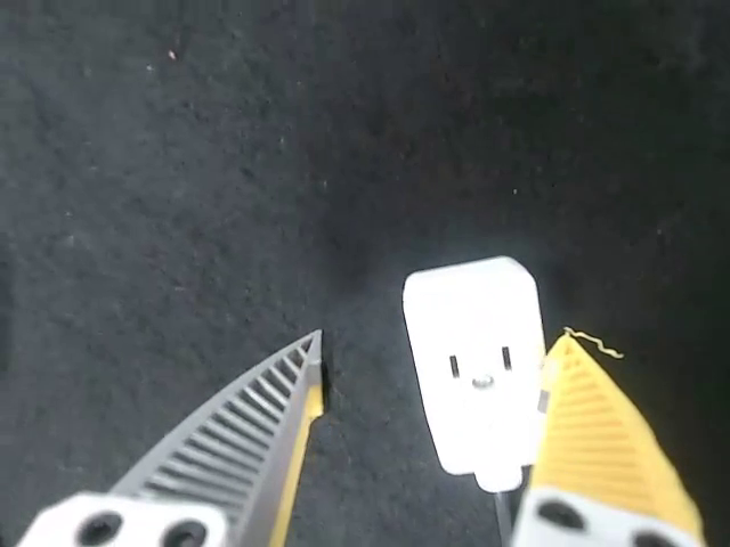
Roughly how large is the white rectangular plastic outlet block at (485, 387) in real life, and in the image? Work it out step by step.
Actual span ~ 5.3 cm
Edges: (463, 264), (504, 490)
Apparent span = sqrt((504 - 463)**2 + (490 - 264)**2) = 230 px
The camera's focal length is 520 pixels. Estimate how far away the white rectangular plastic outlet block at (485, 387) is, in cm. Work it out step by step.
Distance = focal length * actual span / apparent span = 520 * 5.3 / 230 = 12.0 cm
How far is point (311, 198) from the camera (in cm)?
14.0
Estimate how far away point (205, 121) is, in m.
0.14
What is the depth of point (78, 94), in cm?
14.1
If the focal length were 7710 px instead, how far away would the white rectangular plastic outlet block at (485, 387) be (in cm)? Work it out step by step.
Distance = focal length * actual span / apparent span = 7710 * 5.3 / 230 = 177.7 cm
